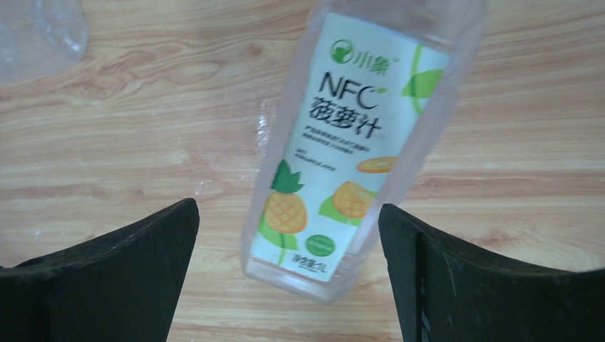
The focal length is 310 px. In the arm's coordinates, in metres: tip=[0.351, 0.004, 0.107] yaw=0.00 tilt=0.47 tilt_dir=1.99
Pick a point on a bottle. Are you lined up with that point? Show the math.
Bottle: at (387, 50)
Going straight down, the gripper lands at: (291, 196)
Gap right in the picture ≈ 0.041 m
Gap up in the picture ≈ 0.071 m
Picture right, in the arm's axes = (cos(yaw), sin(yaw)) = (cos(0.00), sin(0.00)) = (1.000, 0.000)
Picture up, in the arm's axes = (-sin(yaw), cos(yaw)) = (0.000, 1.000)
Move = gap right × picture right + gap up × picture up = 0.041 × (1.000, 0.000) + 0.071 × (0.000, 1.000) = (0.041, 0.071) m
Target = tip + move = (0.351, 0.004) + (0.041, 0.071) = (0.392, 0.075) m
Length of the move = √(0.041² + 0.071²) = 0.082 m
Lined up (within 0.02 m)? 0.082 ≥ 0.02, so no
